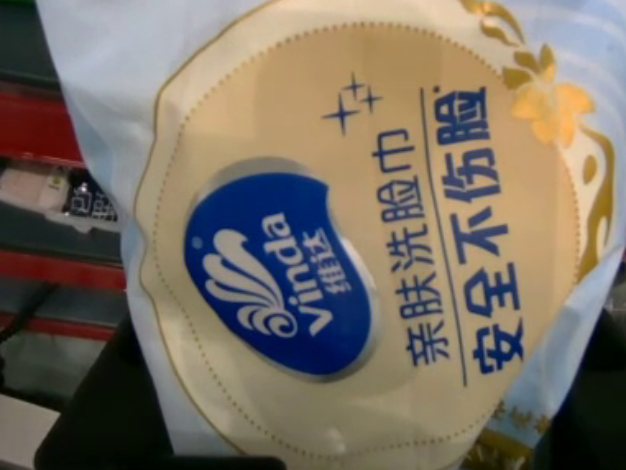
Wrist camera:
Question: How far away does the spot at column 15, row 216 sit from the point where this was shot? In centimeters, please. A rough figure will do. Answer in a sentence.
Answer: Measured from the camera, the spot at column 15, row 216 is 65 centimeters away.

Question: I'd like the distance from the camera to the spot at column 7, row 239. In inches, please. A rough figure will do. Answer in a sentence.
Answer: The distance from the camera to the spot at column 7, row 239 is 25 inches.

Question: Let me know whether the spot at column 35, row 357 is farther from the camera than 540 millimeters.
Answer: yes

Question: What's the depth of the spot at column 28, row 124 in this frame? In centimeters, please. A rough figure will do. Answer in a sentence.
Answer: Looking through the camera, the spot at column 28, row 124 is about 28 centimeters away.

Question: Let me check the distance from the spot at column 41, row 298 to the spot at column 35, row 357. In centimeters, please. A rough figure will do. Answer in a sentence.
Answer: The 3D distance between the spot at column 41, row 298 and the spot at column 35, row 357 comes to 14 centimeters.

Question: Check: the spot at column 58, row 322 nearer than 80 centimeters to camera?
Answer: no

